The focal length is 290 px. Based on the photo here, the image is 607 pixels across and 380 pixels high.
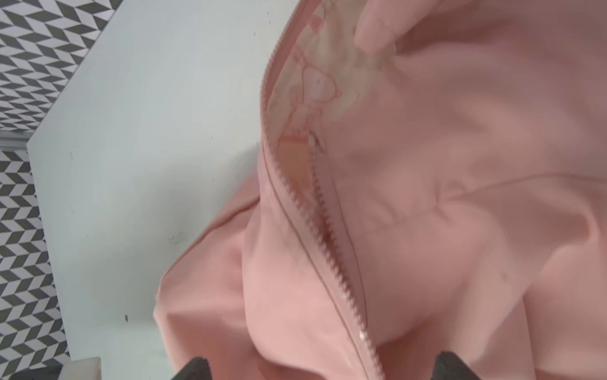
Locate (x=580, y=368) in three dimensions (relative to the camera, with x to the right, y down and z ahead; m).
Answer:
(0.137, 0.082, 0.135)

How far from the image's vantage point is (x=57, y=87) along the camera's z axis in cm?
55.7

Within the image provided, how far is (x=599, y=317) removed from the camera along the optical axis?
131 millimetres

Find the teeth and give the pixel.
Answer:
(345, 289)

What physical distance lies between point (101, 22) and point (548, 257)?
582mm

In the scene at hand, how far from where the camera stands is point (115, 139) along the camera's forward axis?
0.441 metres

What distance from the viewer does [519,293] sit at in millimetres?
134

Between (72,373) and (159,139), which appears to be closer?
(72,373)

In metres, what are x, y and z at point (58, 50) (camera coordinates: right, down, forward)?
(-0.395, -0.209, 0.475)

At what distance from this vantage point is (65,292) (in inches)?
23.52

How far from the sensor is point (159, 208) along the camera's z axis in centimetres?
37.4

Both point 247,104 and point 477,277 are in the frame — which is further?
point 247,104

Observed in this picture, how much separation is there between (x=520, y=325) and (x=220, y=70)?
1.017 ft

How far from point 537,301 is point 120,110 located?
0.509 meters

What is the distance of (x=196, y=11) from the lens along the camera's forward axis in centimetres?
32.4

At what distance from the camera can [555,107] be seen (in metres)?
0.137

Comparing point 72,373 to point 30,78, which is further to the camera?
point 30,78

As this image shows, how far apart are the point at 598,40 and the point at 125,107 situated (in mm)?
487
